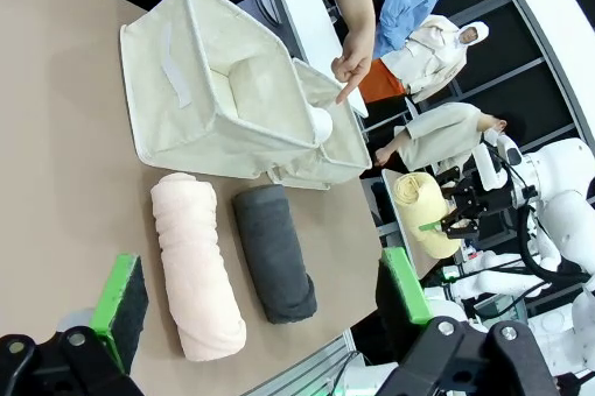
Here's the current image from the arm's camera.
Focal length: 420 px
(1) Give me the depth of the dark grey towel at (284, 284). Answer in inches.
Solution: 22 inches
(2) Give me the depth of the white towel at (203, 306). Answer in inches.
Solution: 16 inches
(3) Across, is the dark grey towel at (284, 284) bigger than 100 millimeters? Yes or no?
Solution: no
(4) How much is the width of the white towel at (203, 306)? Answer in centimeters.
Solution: 6 centimeters
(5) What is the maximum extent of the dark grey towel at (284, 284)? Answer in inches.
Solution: 8 inches
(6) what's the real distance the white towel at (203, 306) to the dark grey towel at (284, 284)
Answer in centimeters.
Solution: 18 centimeters
